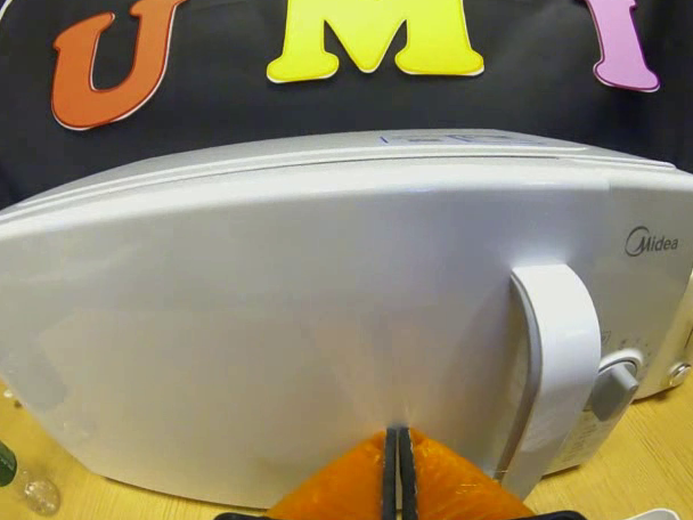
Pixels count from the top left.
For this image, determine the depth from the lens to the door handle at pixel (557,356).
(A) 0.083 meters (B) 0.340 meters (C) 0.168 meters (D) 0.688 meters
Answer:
(A)
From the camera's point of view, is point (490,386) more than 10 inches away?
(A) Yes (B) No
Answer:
(B)
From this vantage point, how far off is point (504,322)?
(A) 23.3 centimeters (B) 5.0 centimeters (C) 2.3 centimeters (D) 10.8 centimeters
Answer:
(D)
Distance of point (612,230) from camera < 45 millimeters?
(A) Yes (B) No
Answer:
(B)
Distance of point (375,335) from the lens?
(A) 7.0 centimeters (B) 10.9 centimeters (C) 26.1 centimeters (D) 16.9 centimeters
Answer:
(B)
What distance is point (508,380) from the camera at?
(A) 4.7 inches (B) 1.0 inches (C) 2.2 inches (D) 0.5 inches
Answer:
(A)
